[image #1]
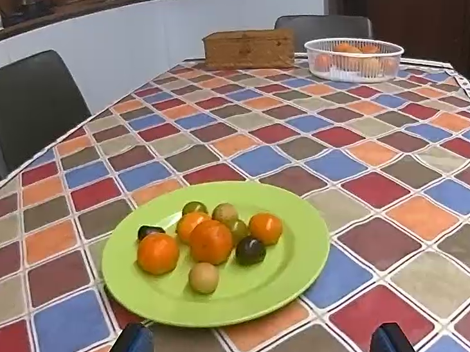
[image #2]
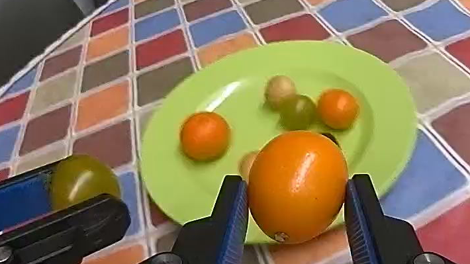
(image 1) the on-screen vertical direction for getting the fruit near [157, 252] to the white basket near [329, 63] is up
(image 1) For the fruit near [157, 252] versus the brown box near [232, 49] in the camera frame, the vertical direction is down.
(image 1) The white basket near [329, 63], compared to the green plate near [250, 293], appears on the right side in the image.
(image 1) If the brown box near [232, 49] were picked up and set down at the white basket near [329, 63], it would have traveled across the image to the right.
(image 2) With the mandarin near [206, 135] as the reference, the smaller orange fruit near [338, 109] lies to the right in the picture.
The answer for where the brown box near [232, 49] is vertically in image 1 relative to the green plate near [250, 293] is up.
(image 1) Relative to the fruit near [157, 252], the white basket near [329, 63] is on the right in the image.
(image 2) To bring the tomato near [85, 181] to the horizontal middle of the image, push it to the right.
